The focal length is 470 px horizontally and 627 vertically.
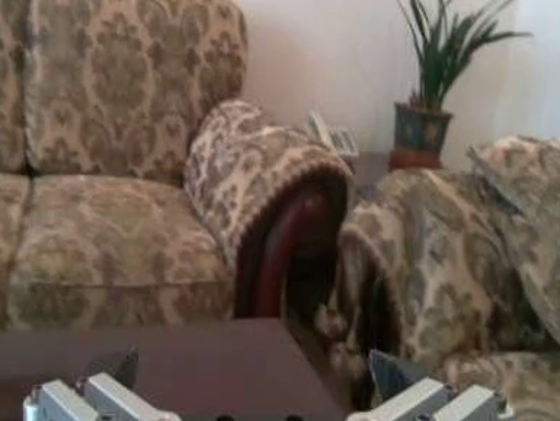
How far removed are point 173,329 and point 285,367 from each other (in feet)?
0.610

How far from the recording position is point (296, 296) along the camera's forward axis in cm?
129.5

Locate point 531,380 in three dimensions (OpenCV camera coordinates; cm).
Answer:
(45.8, 23.4, 92.7)

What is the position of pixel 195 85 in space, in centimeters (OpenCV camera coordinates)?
(-29.7, -32.7, 161.9)

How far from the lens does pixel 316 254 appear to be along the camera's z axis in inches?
50.45

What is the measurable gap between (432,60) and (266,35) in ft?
2.395

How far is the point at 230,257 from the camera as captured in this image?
1.160 metres

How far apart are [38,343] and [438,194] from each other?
838mm

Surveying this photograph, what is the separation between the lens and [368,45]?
7.373 ft

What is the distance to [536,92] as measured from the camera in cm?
252.3

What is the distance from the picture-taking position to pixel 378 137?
2371 millimetres

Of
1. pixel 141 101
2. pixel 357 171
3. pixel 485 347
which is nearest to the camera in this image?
pixel 485 347

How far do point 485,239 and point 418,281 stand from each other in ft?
0.506

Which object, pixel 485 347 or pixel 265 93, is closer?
pixel 485 347

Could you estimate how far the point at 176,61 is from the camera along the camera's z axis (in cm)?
158.1

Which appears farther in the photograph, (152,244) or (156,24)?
(156,24)

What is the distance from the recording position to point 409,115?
2160 mm

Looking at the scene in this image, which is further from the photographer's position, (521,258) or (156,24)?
(156,24)

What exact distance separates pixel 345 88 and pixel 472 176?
3.838ft

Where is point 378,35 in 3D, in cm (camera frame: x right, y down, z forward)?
(44.9, -61.0, 226.0)

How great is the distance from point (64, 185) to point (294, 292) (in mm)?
727

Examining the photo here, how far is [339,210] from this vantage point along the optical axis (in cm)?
125.5

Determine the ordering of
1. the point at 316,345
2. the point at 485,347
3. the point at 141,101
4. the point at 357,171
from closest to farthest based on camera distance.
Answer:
1. the point at 485,347
2. the point at 316,345
3. the point at 141,101
4. the point at 357,171
